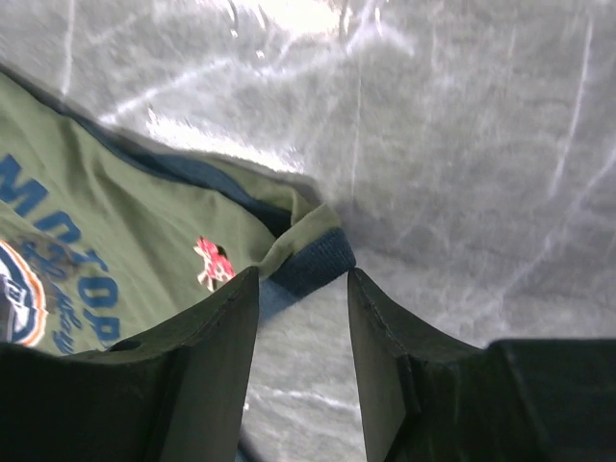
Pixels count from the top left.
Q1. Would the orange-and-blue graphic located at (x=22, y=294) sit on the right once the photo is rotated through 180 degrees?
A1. yes

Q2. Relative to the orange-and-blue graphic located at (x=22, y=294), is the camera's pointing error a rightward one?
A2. yes

